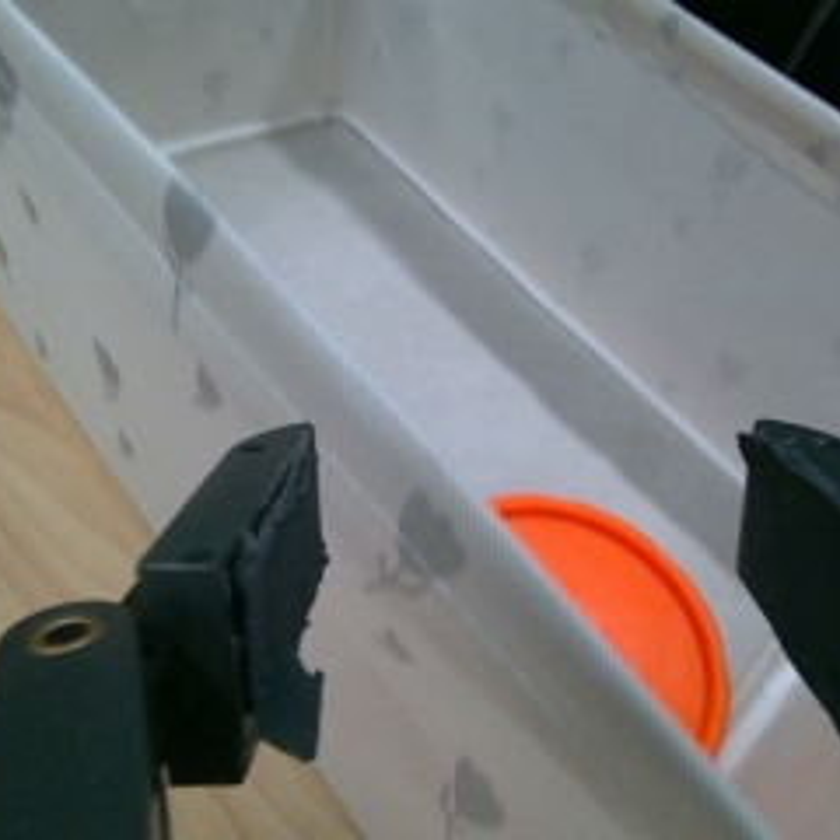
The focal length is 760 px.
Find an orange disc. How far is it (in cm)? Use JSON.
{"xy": [628, 607], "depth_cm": 35.7}
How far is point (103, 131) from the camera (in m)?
0.19
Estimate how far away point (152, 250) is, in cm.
18.9
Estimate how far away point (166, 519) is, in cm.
29.9
